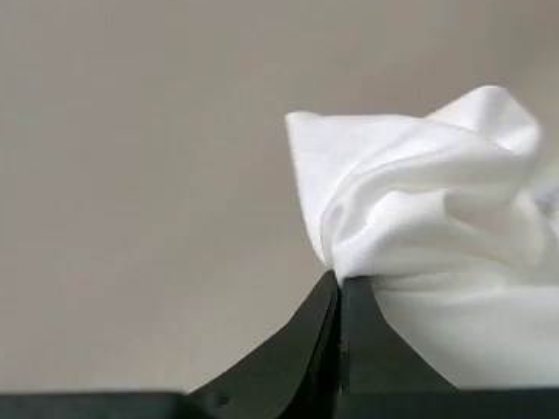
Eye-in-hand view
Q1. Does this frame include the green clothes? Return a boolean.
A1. false

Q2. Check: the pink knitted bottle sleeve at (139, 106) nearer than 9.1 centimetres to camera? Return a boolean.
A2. not in this picture

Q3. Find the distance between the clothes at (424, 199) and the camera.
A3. 13.6 centimetres

